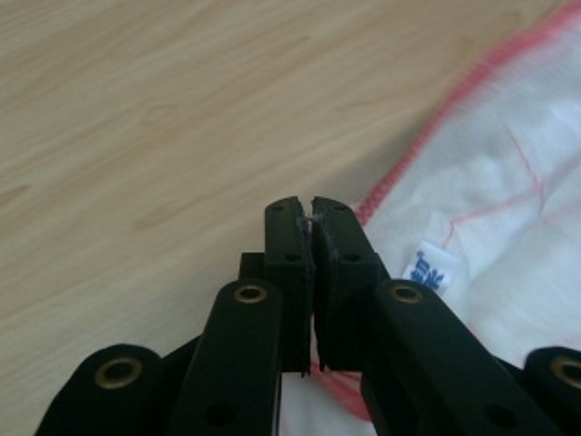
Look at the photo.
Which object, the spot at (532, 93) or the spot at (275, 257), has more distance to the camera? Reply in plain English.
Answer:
the spot at (532, 93)
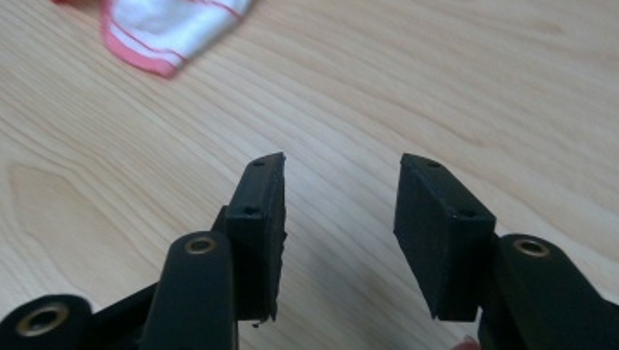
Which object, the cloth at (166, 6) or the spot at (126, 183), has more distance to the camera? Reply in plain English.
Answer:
the cloth at (166, 6)
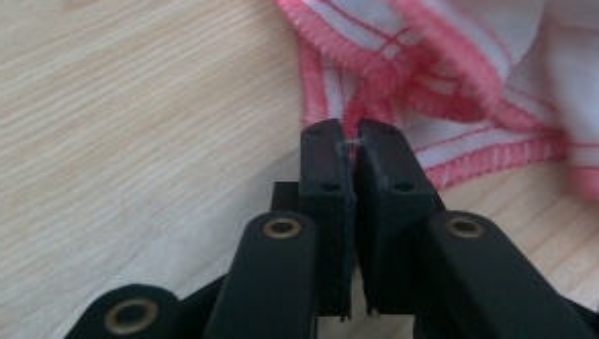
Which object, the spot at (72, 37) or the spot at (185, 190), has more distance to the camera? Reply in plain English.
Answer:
the spot at (72, 37)
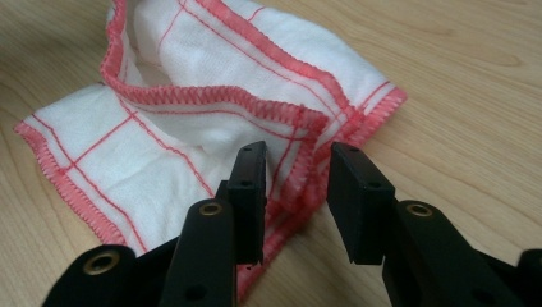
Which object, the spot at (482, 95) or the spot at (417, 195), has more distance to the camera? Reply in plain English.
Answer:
the spot at (482, 95)
